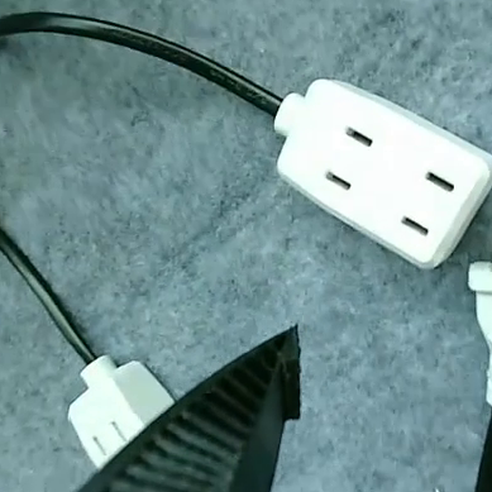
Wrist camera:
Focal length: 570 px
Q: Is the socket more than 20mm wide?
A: yes
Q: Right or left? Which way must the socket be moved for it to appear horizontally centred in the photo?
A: left
